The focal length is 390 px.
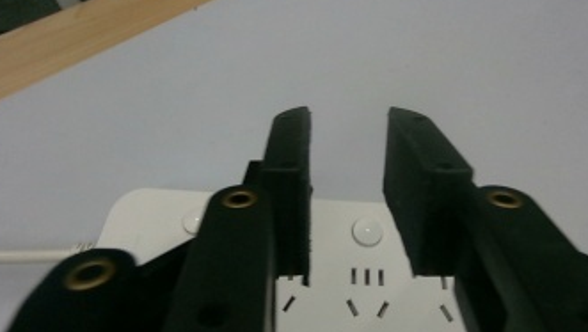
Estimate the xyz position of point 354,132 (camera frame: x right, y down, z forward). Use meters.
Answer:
(0.042, -0.023, 0.263)

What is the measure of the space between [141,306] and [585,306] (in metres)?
0.069

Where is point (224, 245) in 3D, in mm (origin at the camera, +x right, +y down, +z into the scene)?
(-12, 14, 67)

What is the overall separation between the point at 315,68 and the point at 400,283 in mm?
179

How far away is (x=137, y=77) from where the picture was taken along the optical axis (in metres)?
0.298

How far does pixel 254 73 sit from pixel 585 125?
0.243 meters

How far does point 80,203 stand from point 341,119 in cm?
17.4

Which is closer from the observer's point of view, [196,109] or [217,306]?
[217,306]

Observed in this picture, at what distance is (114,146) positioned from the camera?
0.265 meters

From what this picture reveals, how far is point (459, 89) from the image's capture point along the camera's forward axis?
27.9cm

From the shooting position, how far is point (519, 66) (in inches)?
11.40

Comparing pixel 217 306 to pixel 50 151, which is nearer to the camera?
pixel 217 306

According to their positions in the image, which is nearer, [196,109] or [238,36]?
[196,109]

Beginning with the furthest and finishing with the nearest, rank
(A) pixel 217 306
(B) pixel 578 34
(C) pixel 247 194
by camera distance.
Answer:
(B) pixel 578 34, (C) pixel 247 194, (A) pixel 217 306

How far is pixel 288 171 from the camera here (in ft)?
0.269

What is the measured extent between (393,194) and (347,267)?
9.2 centimetres

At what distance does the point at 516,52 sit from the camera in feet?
0.976

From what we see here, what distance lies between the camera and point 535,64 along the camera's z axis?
0.290 meters

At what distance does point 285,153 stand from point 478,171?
196 mm

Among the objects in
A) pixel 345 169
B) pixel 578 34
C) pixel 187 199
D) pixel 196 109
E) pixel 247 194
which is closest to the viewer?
pixel 247 194

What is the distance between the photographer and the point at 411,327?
0.169 metres

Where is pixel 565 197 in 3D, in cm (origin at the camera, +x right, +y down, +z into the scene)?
(17.0, 2.0, 22.9)

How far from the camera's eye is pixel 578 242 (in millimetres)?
214
